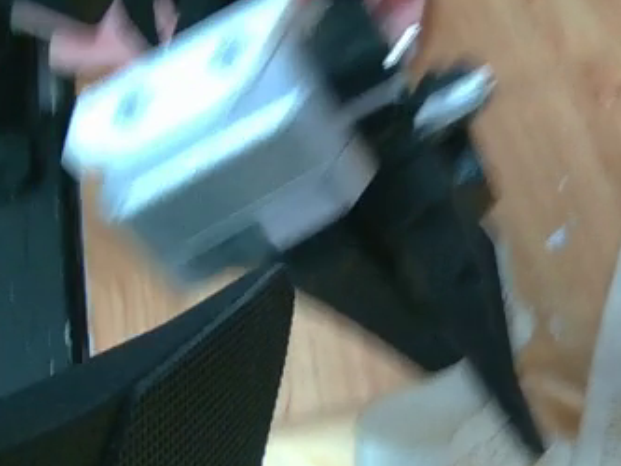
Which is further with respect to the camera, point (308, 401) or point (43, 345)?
point (43, 345)

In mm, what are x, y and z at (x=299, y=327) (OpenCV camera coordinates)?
(-3, 43, 384)

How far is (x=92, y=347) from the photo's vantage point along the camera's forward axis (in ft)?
1.360

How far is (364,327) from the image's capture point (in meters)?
0.222

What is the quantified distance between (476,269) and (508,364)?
41 millimetres

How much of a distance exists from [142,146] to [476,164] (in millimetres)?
124

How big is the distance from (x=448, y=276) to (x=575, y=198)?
0.175 metres

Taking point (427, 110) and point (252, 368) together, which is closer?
point (252, 368)

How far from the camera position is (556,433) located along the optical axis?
30.5 cm

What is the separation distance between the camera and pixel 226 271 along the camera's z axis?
0.517ft

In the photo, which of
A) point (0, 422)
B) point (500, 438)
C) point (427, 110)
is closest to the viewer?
point (0, 422)

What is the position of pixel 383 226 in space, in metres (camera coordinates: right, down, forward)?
(0.018, -0.002, 0.197)

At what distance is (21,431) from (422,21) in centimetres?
38.2

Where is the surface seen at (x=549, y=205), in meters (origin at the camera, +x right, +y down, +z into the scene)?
(0.112, -0.012, 0.365)

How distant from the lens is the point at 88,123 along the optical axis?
0.507 ft

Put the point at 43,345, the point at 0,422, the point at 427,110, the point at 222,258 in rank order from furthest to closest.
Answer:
the point at 43,345 > the point at 427,110 > the point at 222,258 > the point at 0,422

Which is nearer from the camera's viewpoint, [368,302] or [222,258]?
[222,258]

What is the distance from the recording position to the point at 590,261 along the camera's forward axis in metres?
0.349

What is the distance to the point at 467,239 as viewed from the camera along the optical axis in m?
0.205

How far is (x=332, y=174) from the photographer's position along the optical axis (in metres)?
0.148

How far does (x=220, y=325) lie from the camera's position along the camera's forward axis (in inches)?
4.58

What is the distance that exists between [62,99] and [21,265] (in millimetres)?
99

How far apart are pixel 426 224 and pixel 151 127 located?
7.8 centimetres
